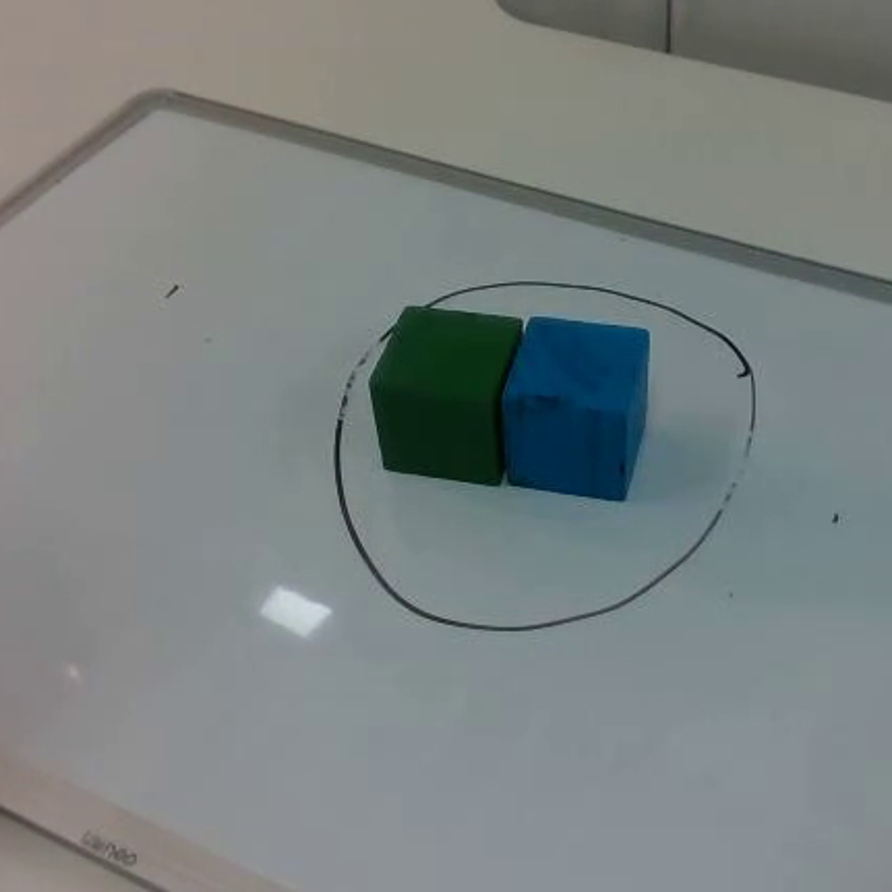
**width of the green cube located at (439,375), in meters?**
0.050 m

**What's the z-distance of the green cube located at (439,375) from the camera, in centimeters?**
47.9 cm

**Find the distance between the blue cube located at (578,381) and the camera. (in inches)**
18.6 in

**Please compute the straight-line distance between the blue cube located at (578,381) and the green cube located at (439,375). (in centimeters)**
5.3 cm

